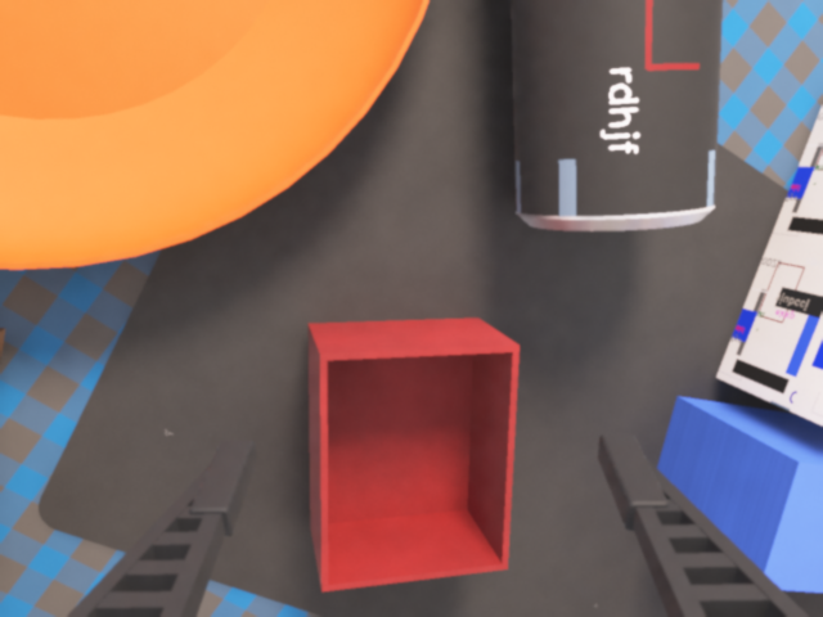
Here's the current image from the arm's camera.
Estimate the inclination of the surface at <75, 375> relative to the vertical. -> 90°
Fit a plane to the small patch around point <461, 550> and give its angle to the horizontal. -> 90°
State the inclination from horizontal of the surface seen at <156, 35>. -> 0°
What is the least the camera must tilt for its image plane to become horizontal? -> 18°
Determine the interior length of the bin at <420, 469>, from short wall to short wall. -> 7.9 cm
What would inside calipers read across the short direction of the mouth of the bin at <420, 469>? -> 6.2 cm
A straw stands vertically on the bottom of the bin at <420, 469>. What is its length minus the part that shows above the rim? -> 4.1 cm
